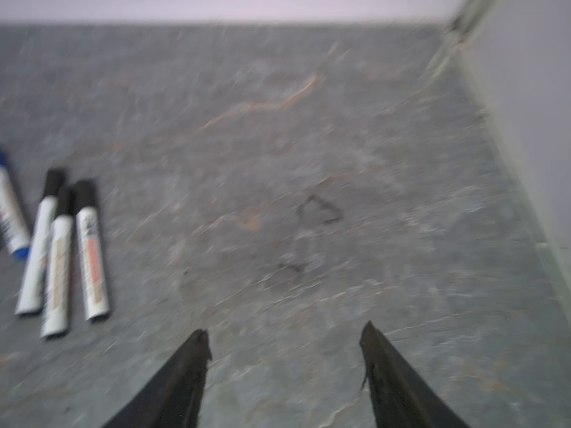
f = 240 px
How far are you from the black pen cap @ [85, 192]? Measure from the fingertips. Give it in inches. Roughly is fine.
11in in a straight line.
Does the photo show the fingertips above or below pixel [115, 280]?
In the photo, the fingertips are below pixel [115, 280].
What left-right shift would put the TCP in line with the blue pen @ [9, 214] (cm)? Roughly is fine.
26cm to the left, more or less.
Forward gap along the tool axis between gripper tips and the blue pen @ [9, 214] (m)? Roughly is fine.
About 0.14m along the axis.
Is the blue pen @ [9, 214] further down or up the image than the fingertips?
The blue pen @ [9, 214] is further up in the image.
